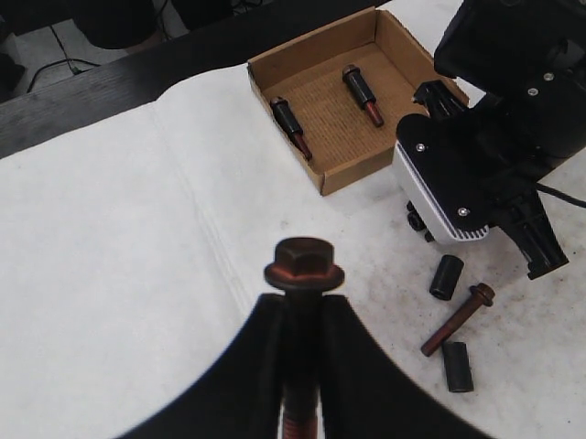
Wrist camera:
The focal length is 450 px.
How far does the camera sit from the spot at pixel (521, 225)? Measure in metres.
0.281
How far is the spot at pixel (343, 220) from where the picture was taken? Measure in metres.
0.408
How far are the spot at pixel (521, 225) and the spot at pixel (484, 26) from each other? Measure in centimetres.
12.5
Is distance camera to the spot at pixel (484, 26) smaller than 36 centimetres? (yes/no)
yes
